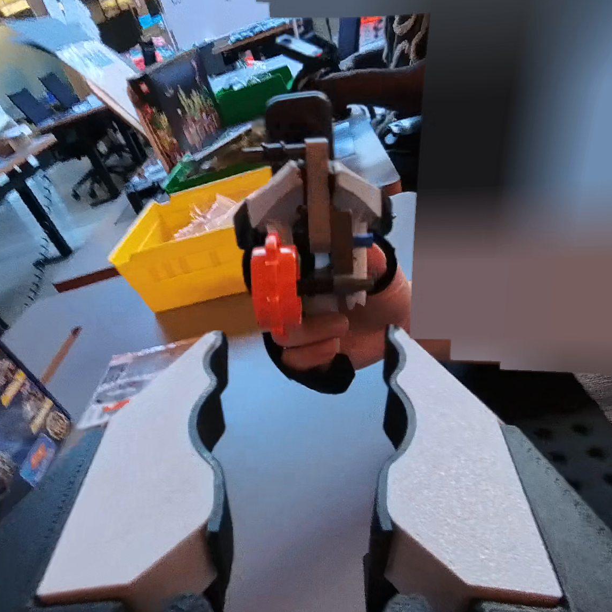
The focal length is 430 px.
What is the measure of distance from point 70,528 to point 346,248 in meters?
0.125

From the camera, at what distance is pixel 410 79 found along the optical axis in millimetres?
935

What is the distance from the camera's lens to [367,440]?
0.359 metres

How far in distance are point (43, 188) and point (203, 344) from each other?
543.3 centimetres

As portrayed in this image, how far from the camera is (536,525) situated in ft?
0.216

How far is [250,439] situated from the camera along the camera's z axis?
0.398m

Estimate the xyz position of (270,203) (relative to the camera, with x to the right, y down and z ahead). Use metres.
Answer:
(-0.015, -0.041, 0.187)

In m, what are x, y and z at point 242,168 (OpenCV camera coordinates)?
(-0.123, -0.253, 0.869)

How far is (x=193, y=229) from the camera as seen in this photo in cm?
73.2

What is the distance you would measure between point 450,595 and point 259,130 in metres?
0.869

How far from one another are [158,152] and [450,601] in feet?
3.987

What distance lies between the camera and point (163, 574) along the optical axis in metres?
0.060

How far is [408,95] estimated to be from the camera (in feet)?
3.129

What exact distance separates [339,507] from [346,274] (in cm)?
22.7

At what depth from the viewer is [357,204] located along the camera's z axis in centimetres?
18.5

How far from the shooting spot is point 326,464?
1.147 feet

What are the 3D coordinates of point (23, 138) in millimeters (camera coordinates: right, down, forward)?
(-1784, -1024, 2906)
